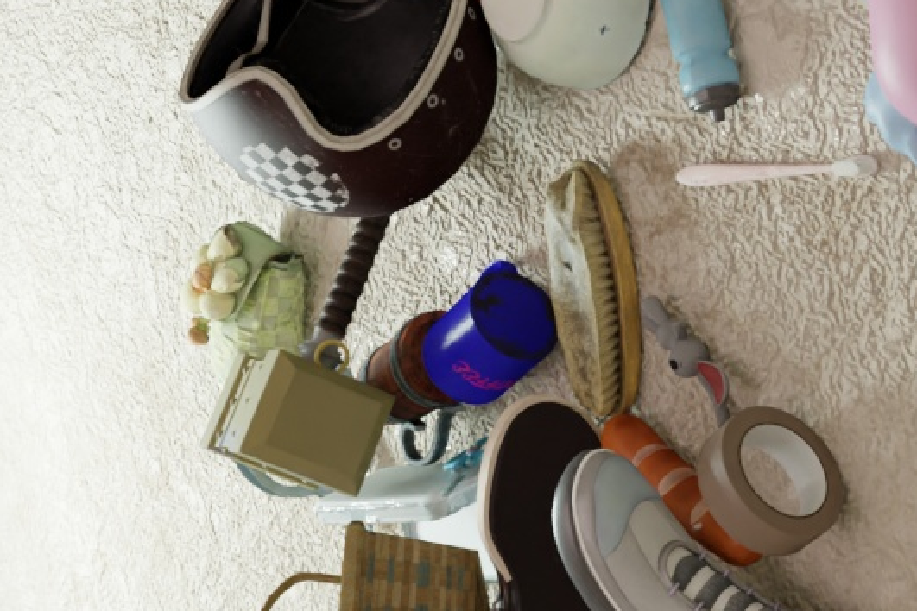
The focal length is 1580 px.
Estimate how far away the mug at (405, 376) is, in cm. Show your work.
Edge pixels: (408, 320), (433, 461)
Actual span across the line of sight: about 12.2 cm
Span in pixels = sqrt((433 - 408)^2 + (461 - 320)^2) = 143 px
Distance from the camera = focal length * actual span / span in pixels = 1580 * 12.2 / 143 = 134.8 cm
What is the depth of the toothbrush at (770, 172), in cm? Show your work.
Edge pixels: (675, 177), (878, 165)
Actual span across the line of sight: about 13.4 cm
Span in pixels = sqrt((878 - 675)^2 + (177 - 165)^2) = 203 px
Distance from the camera = focal length * actual span / span in pixels = 1580 * 13.4 / 203 = 104.3 cm
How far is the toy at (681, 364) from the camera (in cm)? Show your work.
Edge pixels: (640, 304), (731, 404)
Actual span across the line of sight: about 9.5 cm
Span in pixels = sqrt((731 - 640)^2 + (404 - 304)^2) = 135 px
Distance from the camera = focal length * actual span / span in pixels = 1580 * 9.5 / 135 = 111.2 cm
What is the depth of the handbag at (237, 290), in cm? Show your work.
Edge pixels: (226, 225), (226, 377)
Actual span across the line of sight: about 15.0 cm
Span in pixels = 377 - 225 = 152 px
Distance from the camera = focal length * actual span / span in pixels = 1580 * 15.0 / 152 = 155.9 cm
